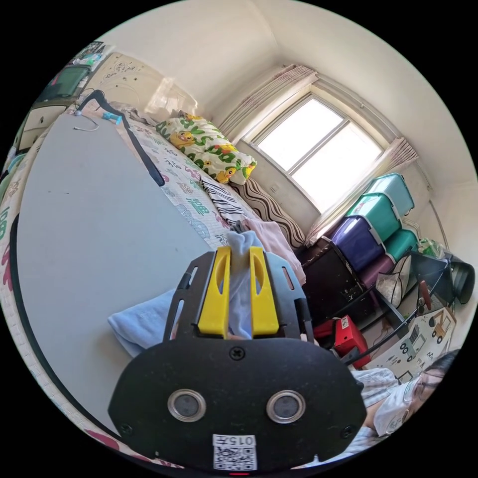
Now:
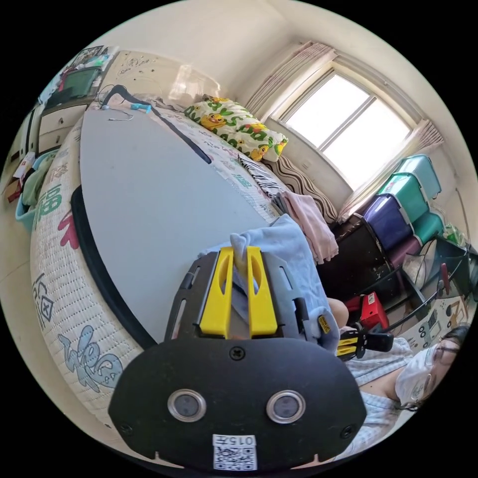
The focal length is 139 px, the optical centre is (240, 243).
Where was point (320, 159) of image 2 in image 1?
[288, 183]
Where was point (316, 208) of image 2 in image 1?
[281, 235]
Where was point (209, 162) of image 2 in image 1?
[161, 184]
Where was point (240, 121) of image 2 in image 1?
[210, 141]
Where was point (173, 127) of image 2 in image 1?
[136, 142]
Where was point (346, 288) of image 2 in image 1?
[317, 312]
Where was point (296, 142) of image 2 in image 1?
[265, 165]
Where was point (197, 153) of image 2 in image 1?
[150, 173]
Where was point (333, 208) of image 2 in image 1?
[300, 232]
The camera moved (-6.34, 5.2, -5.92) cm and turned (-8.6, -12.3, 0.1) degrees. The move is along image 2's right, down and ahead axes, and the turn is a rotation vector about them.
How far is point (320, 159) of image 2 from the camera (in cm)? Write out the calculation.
Match in image 1: (288, 183)
Lens distortion: too large to triangulate
Estimated depth: about 134.0 cm
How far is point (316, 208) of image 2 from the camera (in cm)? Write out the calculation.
Match in image 1: (281, 235)
Lens distortion: too large to triangulate
Estimated depth: about 73.7 cm
